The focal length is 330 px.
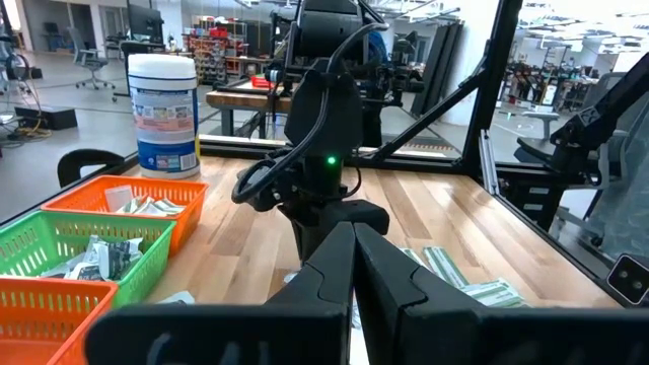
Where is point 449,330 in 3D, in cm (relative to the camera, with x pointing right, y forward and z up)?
(1.6, 4.3, -1.9)

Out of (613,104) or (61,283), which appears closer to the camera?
(61,283)

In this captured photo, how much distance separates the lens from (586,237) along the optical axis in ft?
6.732

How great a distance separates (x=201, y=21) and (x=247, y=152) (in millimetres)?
4215

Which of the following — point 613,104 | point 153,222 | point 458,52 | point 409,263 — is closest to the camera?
point 409,263

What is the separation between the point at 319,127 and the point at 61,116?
4456 millimetres

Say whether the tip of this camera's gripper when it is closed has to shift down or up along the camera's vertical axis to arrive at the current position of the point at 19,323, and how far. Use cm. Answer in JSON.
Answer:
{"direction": "down", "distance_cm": 9.2}

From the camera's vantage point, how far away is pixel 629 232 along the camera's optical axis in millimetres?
1697

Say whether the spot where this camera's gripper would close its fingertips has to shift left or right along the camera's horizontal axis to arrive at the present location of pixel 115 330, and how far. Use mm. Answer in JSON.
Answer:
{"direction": "left", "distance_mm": 32}

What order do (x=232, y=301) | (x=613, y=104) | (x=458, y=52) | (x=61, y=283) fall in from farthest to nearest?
(x=458, y=52)
(x=613, y=104)
(x=232, y=301)
(x=61, y=283)

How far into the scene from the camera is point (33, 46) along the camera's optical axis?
4499 mm

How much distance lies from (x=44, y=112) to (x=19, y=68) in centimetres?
125.7

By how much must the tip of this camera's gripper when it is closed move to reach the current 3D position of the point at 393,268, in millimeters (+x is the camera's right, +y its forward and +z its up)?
(5, -37, 1)

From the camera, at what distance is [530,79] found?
3.836 meters

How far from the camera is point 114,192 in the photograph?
46.0cm

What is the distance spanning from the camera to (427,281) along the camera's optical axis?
2.62 inches

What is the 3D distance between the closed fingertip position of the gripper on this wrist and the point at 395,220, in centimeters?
44.1

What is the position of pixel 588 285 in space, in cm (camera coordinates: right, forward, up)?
(33.7, 41.9, -12.8)

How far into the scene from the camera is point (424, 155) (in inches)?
31.86

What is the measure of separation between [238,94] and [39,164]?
2.514m

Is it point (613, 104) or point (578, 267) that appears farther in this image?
point (613, 104)

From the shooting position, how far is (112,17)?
14.587 ft

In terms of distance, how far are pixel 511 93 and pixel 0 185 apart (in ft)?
16.192

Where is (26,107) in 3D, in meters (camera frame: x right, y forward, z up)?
(-3.208, 3.469, 0.834)

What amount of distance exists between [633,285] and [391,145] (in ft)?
1.617

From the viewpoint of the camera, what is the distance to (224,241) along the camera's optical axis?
43.7 cm

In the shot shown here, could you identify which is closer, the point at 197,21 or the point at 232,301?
the point at 232,301
